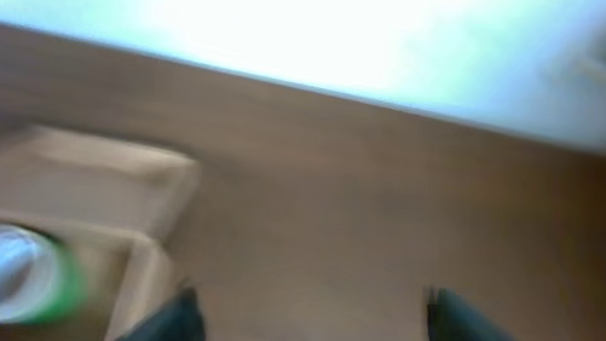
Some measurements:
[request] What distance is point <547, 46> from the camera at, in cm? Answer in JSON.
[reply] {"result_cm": 50.7}
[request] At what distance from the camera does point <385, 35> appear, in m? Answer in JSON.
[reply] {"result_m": 0.540}
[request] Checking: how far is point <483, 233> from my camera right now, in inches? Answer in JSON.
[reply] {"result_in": 21.9}
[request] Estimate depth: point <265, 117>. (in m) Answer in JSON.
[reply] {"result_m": 0.583}
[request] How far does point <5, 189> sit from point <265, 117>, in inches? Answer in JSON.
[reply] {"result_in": 12.9}
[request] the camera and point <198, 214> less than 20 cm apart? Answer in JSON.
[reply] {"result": false}
